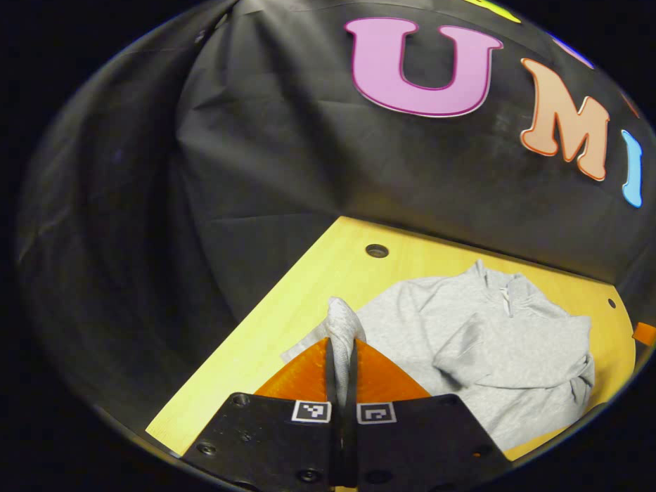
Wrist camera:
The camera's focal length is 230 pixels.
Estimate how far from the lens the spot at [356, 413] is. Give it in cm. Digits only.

6

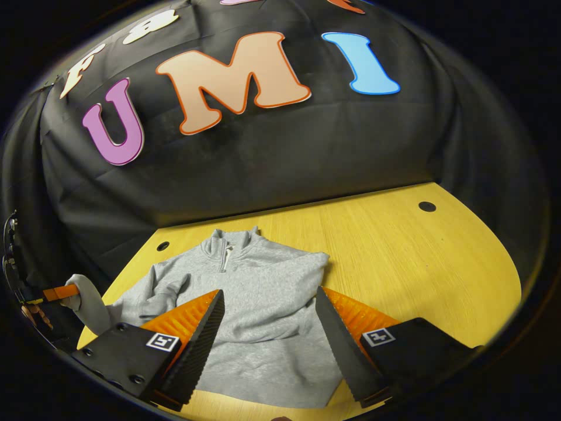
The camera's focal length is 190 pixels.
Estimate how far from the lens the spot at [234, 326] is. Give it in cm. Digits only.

22

